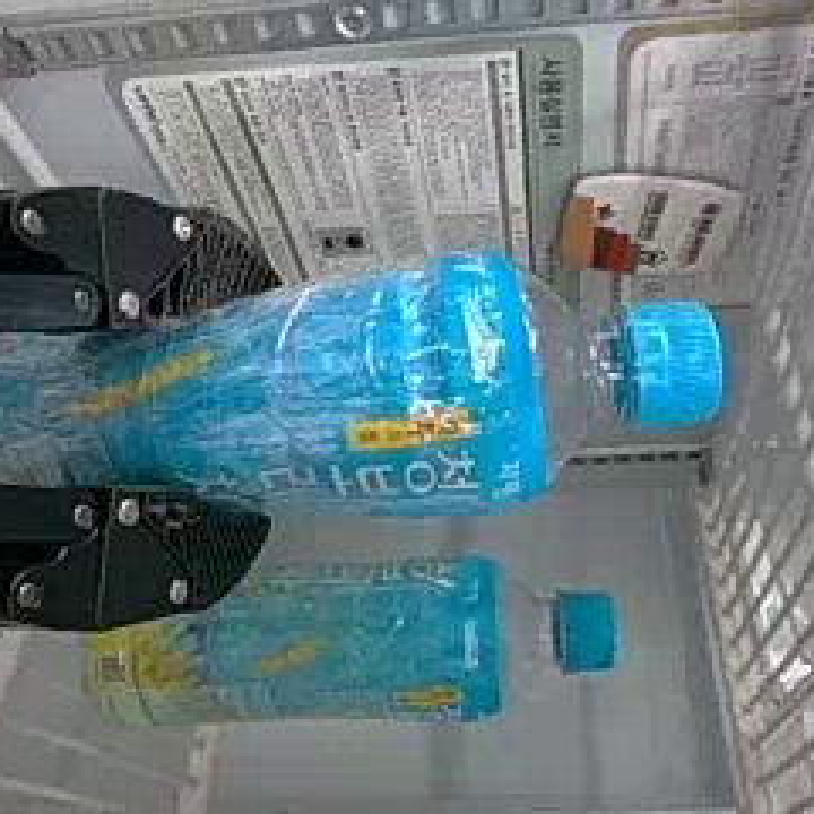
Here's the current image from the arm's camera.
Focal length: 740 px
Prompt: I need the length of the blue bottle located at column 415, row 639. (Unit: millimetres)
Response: ~202 mm

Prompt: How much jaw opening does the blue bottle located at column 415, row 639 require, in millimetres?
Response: ~56 mm

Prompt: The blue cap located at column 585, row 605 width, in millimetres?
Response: ~22 mm

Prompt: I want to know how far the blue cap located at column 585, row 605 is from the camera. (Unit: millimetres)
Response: ~289 mm

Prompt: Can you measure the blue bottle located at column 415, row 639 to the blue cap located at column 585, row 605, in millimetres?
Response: ~67 mm

